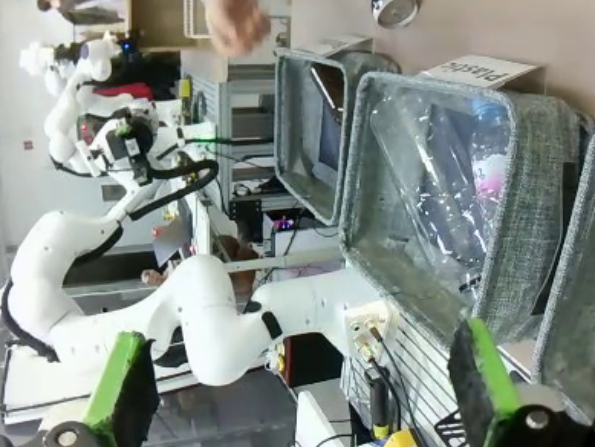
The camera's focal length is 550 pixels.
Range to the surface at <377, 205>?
~27.1 in.

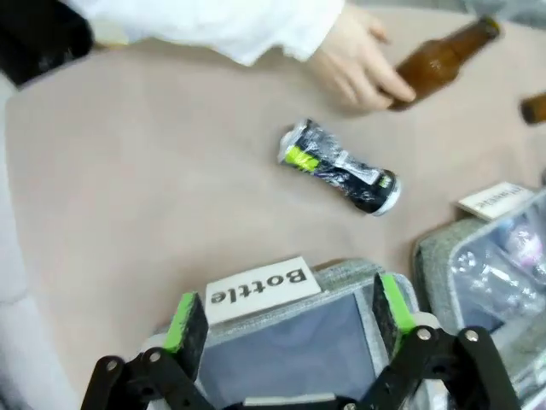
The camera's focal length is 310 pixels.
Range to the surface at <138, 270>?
~12.6 in.

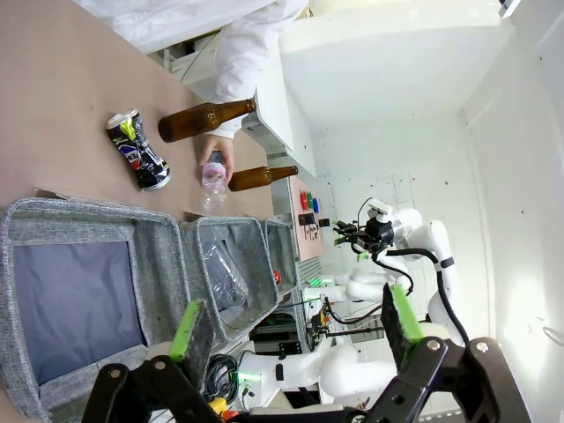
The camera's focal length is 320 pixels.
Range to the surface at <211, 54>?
~81.6 in.

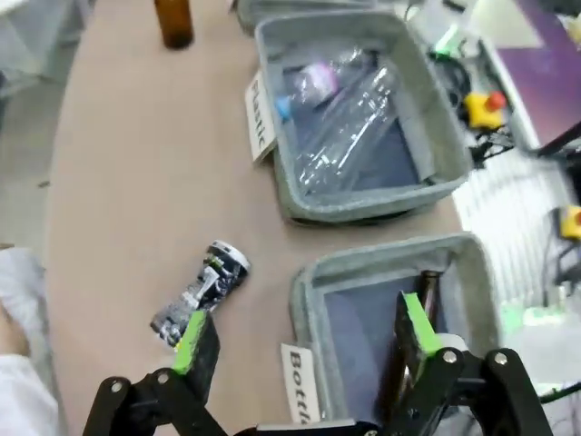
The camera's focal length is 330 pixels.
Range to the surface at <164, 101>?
~17.5 in.

